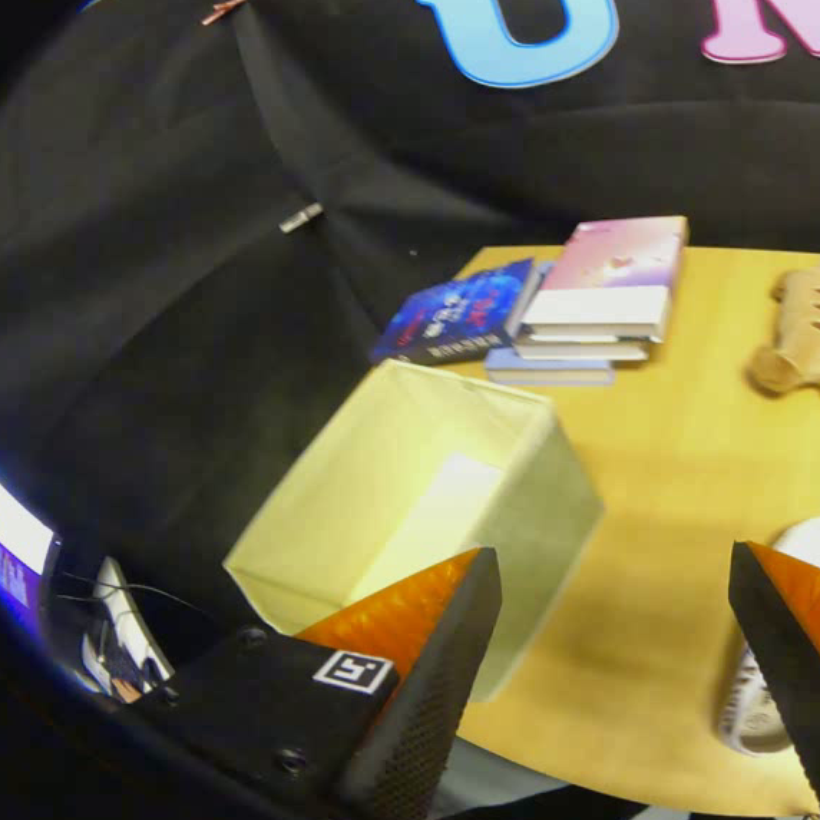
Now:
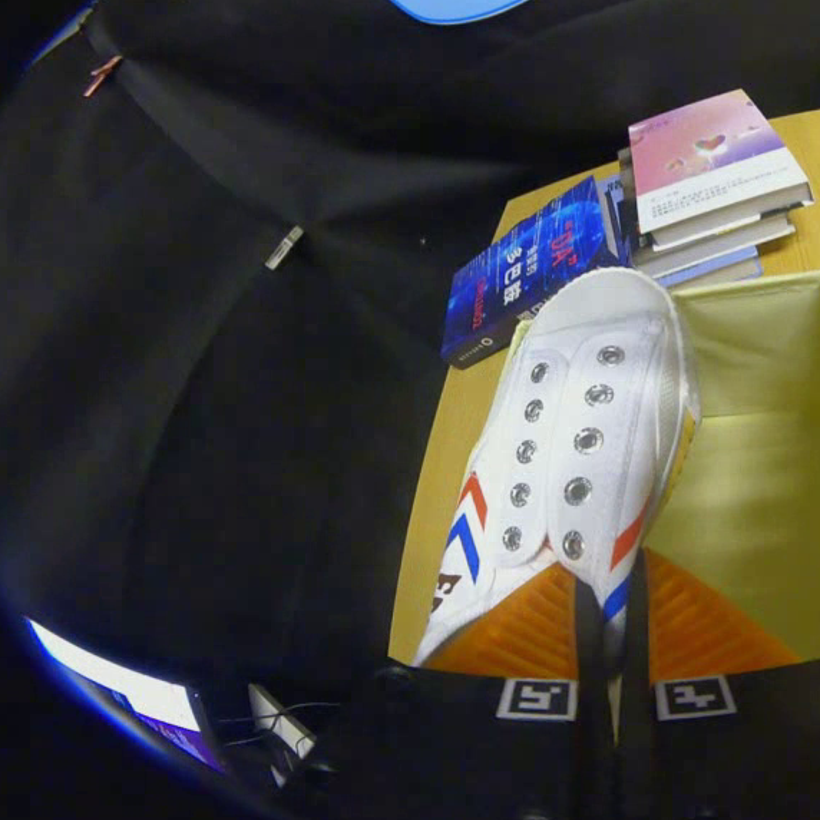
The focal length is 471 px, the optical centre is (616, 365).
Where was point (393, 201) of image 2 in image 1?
[400, 212]
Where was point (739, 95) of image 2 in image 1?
[677, 222]
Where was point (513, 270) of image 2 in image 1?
[444, 312]
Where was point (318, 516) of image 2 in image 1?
[233, 445]
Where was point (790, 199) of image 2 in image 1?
[641, 333]
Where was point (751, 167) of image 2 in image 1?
[625, 296]
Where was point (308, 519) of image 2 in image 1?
[224, 445]
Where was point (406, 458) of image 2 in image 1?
[323, 425]
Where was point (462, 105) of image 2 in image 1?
[478, 155]
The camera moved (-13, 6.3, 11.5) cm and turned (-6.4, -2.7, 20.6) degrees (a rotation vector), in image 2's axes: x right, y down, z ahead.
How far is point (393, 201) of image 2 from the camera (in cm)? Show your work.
In image 1: (400, 212)
Lens distortion: too large to triangulate
Depth by eye ≈ 80.4 cm
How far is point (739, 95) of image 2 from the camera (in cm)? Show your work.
In image 1: (677, 222)
Lens distortion: too large to triangulate
Depth by eye ≈ 47.9 cm
